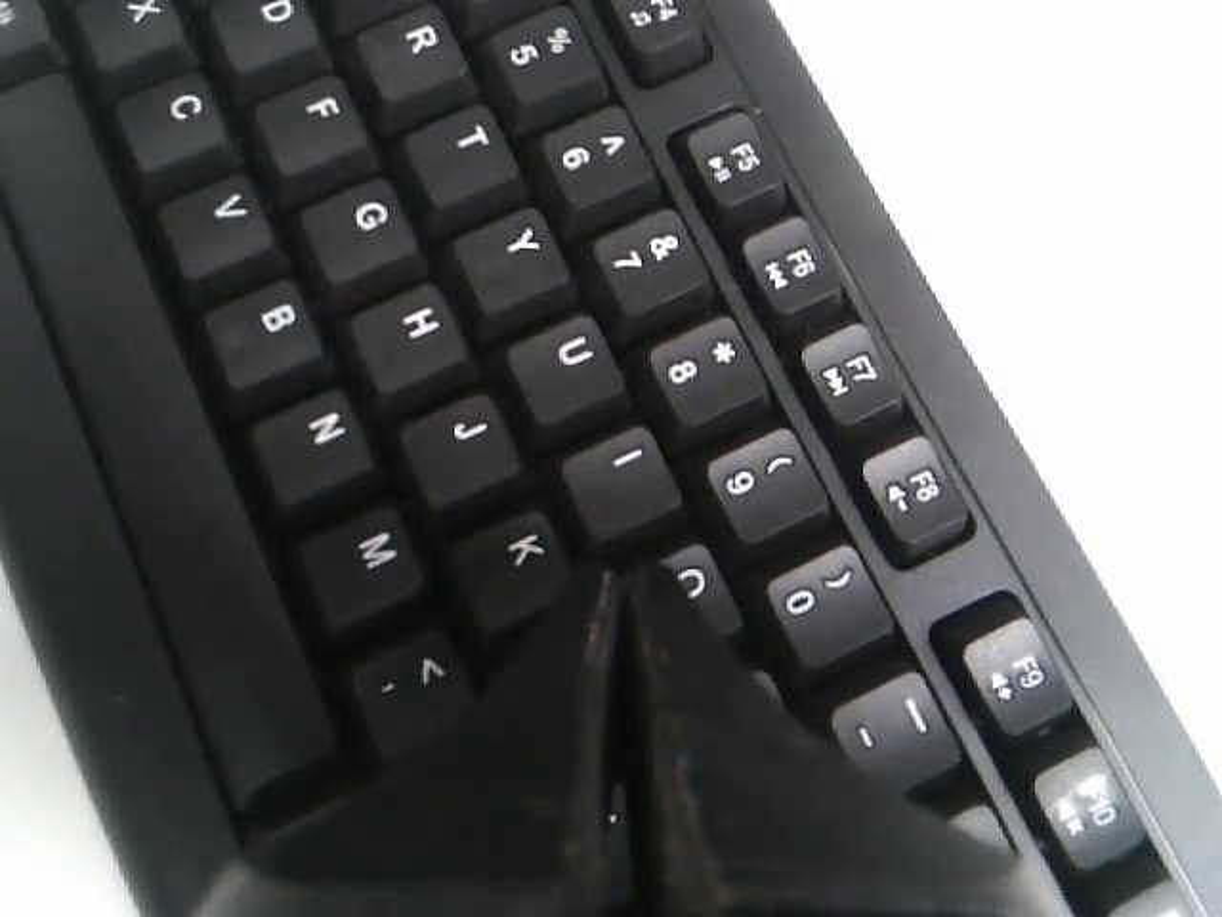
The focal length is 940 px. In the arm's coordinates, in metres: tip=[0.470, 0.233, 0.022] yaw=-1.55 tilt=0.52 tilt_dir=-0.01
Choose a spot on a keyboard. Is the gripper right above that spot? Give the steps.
Keyboard: pixel (417, 306)
Where the gripper would land: (618, 676)
Gap right in the image ≈ -0.031 m
Gap up in the image ≈ 0.053 m
Image right, in the arm's axes = (cos(yaw), sin(yaw)) = (cos(-1.55), sin(-1.55)) = (0.021, -1.000)
Image up, in the arm's axes = (-sin(yaw), cos(yaw)) = (1.000, 0.021)
Move = gap right × image right + gap up × image up = -0.031 × (0.021, -1.000) + 0.053 × (1.000, 0.021) = (0.052, 0.032) m
Target = tip + move = (0.470, 0.233) + (0.052, 0.032) = (0.522, 0.265) m
Length of the move = √(0.052² + 0.032²) = 0.061 m
Lined up (within 0.02 m)? 0.061 ≥ 0.02, so no
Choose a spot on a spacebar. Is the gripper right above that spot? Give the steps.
Spacebar: pixel (260, 711)
Where the gripper would land: (618, 676)
Gap right in the image ≈ -0.048 m
Gap up in the image ≈ -0.005 m
Image right, in the arm's axes = (cos(yaw), sin(yaw)) = (cos(-1.55), sin(-1.55)) = (0.021, -1.000)
Image up, in the arm's axes = (-sin(yaw), cos(yaw)) = (1.000, 0.021)
Move = gap right × image right + gap up × image up = -0.048 × (0.021, -1.000) + (-0.005) × (1.000, 0.021) = (-0.006, 0.048) m
Target = tip + move = (0.470, 0.233) + (-0.006, 0.048) = (0.464, 0.281) m
Length of the move = √((-0.006)² + 0.048²) = 0.048 m
Lined up (within 0.02 m)? 0.048 ≥ 0.02, so no
